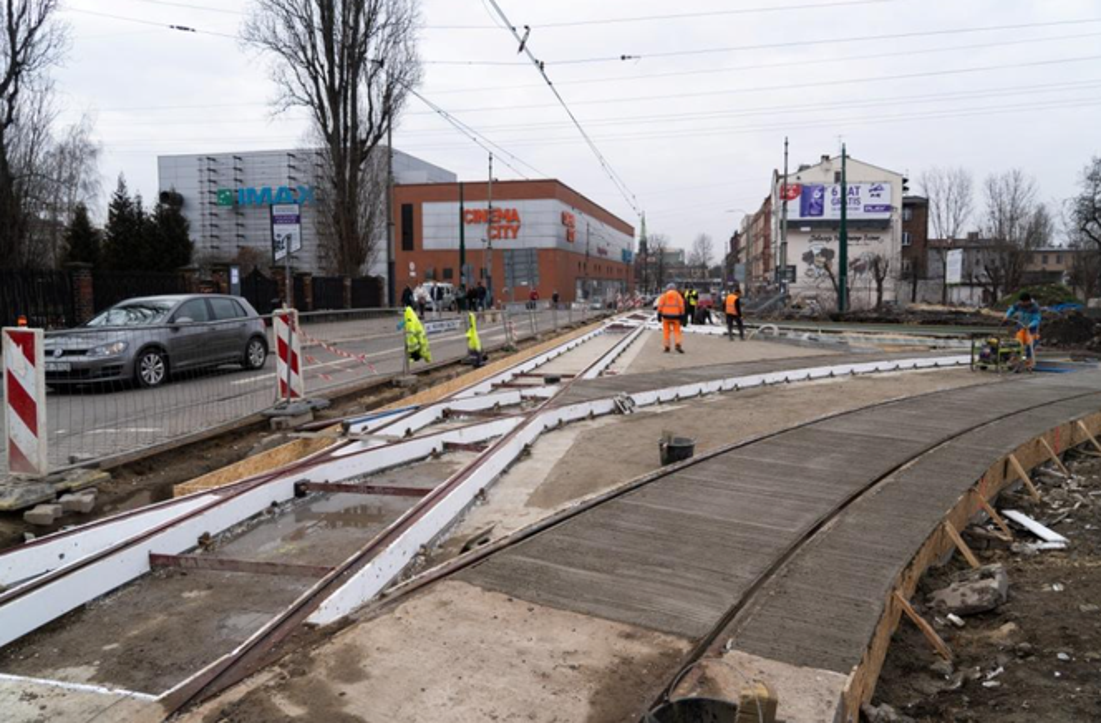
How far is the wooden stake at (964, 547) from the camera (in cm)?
575.6
